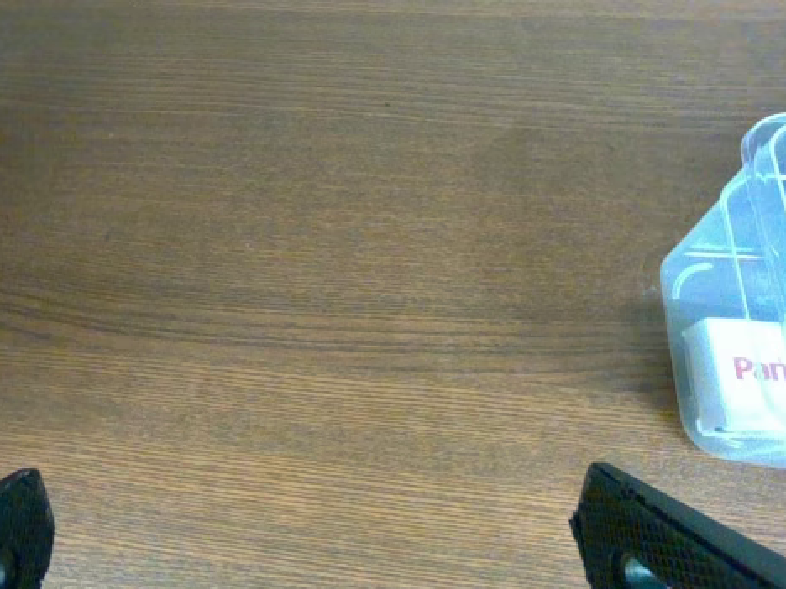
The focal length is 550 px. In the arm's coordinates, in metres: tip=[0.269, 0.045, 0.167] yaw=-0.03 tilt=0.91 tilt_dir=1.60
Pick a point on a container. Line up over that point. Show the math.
Container: at (759, 267)
Going straight down, the gripper lands at: (342, 540)
Gap right in the picture ~ 0.181 m
Gap up in the picture ~ 0.105 m
Picture right, in the arm's axes = (cos(yaw), sin(yaw)) = (cos(-0.03), sin(-0.03)) = (1.000, -0.030)
Picture up, in the arm's axes = (-sin(yaw), cos(yaw)) = (0.030, 1.000)
Move = gap right * picture right + gap up * picture up = 0.181 * (1.000, -0.030) + 0.105 * (0.030, 1.000) = (0.184, 0.100) m
Goal = tip + move = (0.269, 0.045) + (0.184, 0.100) = (0.453, 0.145) m
Length of the move = sqrt(0.184**2 + 0.100**2) = 0.209 m
Already lined up (within 0.02 m)? 0.209 >= 0.02, so no
